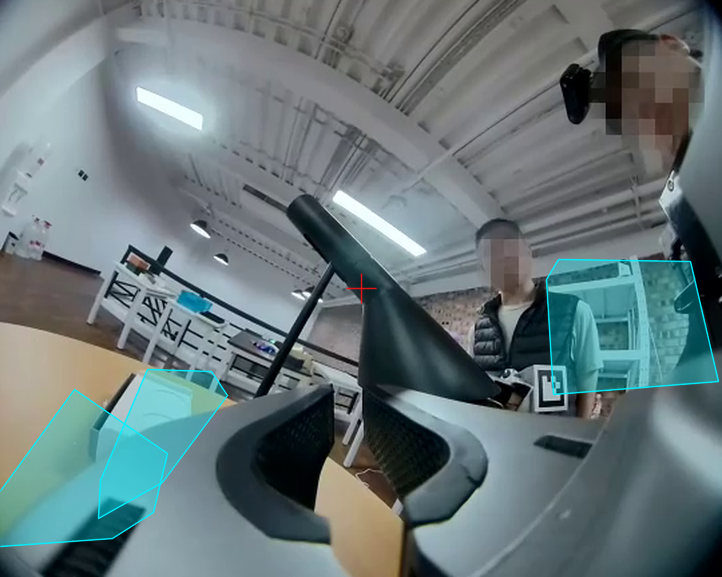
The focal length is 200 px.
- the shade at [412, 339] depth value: 0.6 ft
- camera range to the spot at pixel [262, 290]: 14.9 ft
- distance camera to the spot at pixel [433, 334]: 0.6 ft
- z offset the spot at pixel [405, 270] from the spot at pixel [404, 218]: 1.5 ft
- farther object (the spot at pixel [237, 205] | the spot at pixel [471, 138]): the spot at pixel [237, 205]
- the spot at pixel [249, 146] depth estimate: 7.1 ft
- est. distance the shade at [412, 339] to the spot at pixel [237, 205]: 15.9 ft
